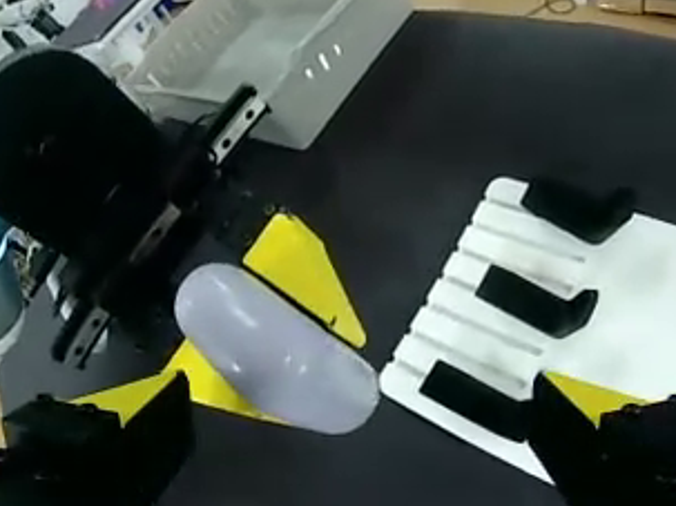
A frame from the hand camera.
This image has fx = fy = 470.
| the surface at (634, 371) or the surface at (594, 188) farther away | The surface at (594, 188) |
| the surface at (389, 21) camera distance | 44 cm |
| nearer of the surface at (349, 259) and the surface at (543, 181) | The surface at (543, 181) |
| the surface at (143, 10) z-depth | 129 cm |
